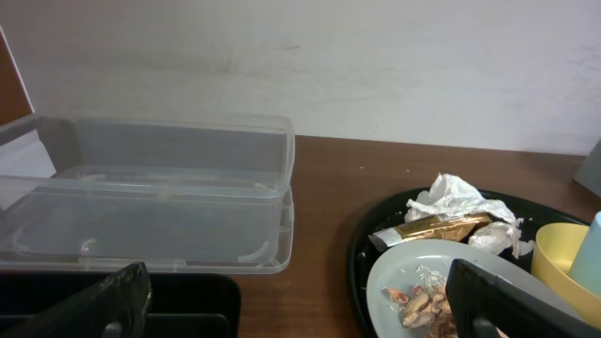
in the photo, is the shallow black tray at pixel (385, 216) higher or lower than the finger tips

higher

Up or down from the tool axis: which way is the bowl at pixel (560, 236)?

down

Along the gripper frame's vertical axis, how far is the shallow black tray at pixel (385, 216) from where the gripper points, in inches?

6.1 in down

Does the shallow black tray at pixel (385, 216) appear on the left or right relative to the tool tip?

right

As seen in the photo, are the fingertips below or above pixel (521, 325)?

above

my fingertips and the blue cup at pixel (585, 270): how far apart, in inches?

12.7 in

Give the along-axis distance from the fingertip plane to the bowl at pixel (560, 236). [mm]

208 mm

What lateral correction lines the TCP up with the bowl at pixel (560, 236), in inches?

11.7 in right

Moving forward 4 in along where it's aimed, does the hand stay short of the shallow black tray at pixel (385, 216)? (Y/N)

Y

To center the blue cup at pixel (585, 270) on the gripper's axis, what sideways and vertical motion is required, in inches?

10.2 in right, then 5.2 in down

